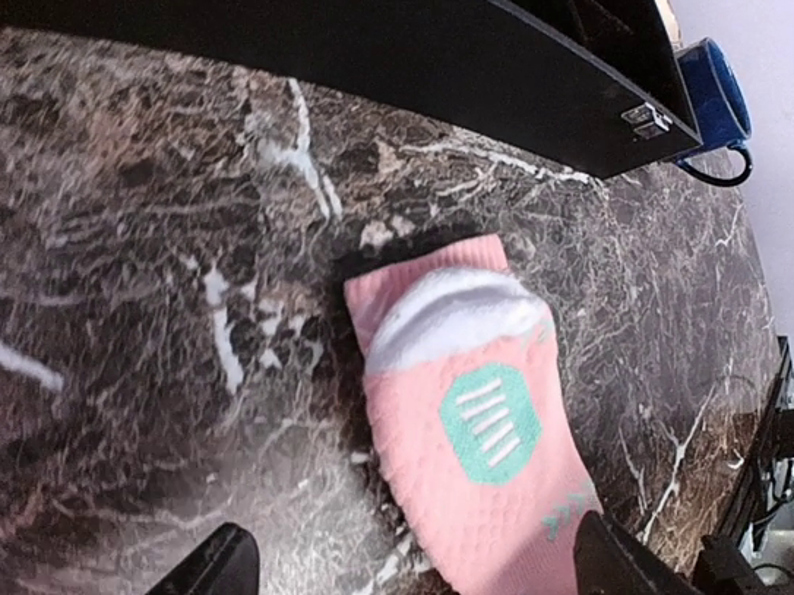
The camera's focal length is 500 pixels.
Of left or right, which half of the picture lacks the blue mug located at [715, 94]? Left.
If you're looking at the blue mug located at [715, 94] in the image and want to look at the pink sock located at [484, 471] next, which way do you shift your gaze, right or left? Left.
